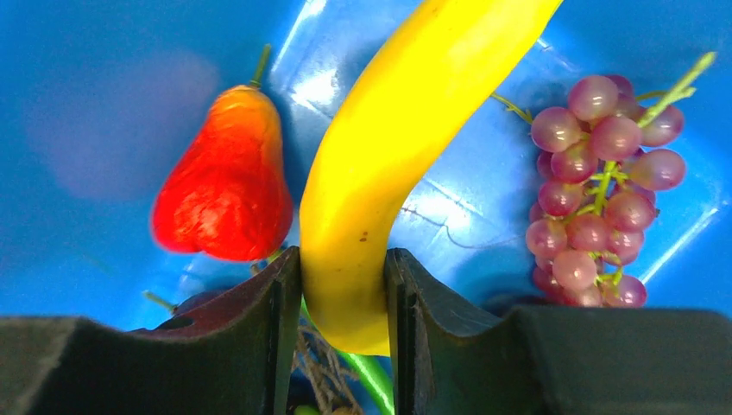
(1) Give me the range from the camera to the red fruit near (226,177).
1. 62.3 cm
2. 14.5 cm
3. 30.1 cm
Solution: 2
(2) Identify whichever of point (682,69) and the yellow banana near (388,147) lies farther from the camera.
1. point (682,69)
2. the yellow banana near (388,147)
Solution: 1
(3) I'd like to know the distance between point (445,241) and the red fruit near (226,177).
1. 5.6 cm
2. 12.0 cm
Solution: 2
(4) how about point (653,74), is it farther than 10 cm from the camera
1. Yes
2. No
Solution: 1
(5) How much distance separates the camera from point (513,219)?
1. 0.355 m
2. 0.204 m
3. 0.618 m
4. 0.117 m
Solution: 2
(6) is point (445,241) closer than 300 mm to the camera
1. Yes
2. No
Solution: 1
